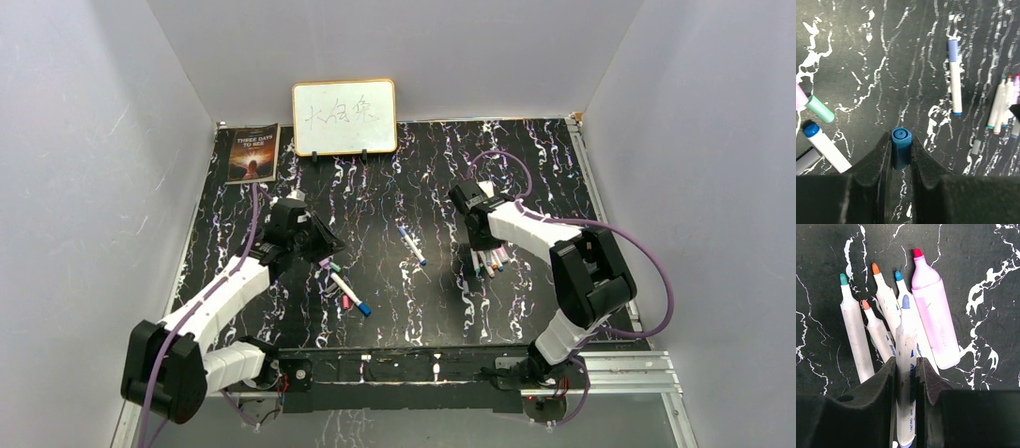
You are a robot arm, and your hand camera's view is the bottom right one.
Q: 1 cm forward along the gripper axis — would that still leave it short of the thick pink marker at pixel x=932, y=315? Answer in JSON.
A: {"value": true}
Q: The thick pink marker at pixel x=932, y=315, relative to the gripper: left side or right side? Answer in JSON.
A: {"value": "right"}
